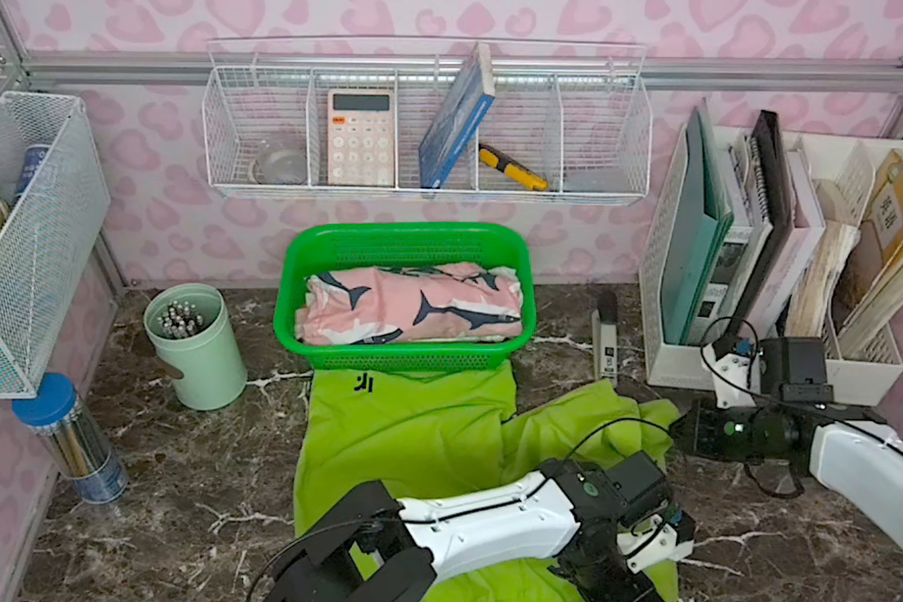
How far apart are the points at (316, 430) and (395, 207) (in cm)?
38.0
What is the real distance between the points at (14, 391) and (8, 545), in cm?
28.2
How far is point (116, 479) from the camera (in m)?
0.97
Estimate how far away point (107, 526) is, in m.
0.96
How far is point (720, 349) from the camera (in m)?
0.88
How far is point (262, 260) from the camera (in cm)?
123.0
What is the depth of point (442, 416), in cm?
104.0
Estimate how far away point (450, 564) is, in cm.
55.2
